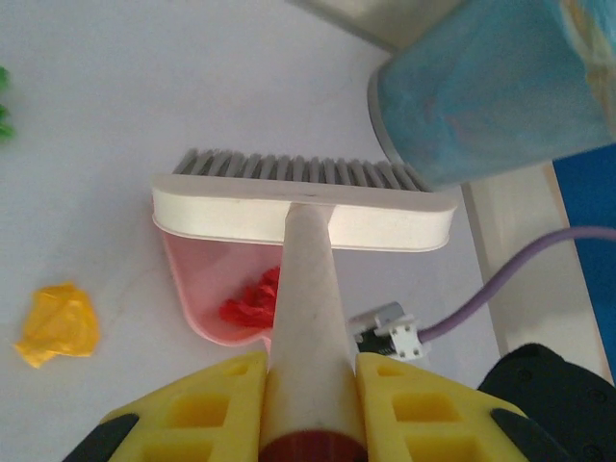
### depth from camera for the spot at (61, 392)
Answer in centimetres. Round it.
24 cm.

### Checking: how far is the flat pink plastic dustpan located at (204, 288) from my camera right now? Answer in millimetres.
309 mm.

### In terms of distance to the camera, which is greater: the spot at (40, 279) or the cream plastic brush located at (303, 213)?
The spot at (40, 279).

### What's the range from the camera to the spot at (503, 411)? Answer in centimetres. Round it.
7 cm.

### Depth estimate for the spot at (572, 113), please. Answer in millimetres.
367 mm.

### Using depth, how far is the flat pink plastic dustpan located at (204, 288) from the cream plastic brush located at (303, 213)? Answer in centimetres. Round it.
17 cm.

